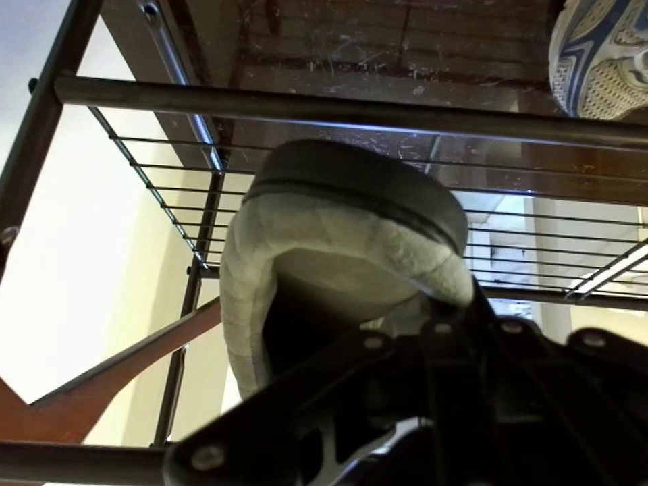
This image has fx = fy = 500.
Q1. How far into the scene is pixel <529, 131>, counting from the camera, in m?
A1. 0.249 metres.

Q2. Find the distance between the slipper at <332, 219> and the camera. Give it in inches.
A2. 5.1 inches.

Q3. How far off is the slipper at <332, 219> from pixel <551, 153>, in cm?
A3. 45.7 centimetres.

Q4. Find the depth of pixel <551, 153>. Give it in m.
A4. 0.508 metres.

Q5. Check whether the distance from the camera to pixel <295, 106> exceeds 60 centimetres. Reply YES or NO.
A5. NO.

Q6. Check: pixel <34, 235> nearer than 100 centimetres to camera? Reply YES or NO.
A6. YES.

